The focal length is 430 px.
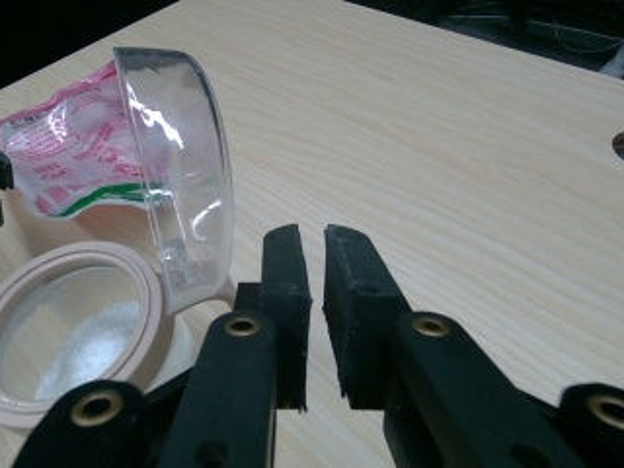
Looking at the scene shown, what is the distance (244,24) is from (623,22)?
5.405ft

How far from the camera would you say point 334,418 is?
0.222 m

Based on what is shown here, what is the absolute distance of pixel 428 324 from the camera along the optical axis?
0.074 m

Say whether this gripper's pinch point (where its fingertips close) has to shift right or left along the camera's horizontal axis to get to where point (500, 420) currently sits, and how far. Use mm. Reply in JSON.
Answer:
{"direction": "right", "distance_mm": 24}

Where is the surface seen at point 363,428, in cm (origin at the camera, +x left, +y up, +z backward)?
(-2.6, -9.9, -21.8)

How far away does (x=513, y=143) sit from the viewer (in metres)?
0.348

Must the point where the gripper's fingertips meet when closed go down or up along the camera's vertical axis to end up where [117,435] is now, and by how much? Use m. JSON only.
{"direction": "down", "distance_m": 0.019}

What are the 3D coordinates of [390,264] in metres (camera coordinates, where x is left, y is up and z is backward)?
(-0.050, -0.020, -0.280)

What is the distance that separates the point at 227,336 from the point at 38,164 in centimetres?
31.1

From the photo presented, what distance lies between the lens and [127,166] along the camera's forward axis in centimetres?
31.1

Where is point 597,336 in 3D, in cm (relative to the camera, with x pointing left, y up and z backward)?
(-15.7, -5.7, -24.7)

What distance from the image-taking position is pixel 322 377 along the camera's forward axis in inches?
9.23

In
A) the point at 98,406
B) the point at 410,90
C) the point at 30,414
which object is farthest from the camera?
the point at 410,90

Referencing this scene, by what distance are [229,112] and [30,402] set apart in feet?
1.006

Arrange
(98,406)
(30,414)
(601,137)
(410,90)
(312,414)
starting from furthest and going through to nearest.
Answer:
1. (410,90)
2. (601,137)
3. (312,414)
4. (30,414)
5. (98,406)

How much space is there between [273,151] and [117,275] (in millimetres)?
203

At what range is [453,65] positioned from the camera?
0.423 metres

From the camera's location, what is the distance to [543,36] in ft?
5.128

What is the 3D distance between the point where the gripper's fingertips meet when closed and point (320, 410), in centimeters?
14.1

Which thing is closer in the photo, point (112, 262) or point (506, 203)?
point (112, 262)

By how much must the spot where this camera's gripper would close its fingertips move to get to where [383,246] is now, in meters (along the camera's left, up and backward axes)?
(-0.048, -0.002, -0.177)

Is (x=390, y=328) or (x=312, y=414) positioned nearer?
(x=390, y=328)

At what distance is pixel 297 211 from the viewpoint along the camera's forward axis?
12.26 inches

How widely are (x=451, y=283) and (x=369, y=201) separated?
0.083 meters

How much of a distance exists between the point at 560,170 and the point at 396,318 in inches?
12.11

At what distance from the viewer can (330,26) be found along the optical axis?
1.596 feet

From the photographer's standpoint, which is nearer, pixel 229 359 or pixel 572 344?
pixel 229 359
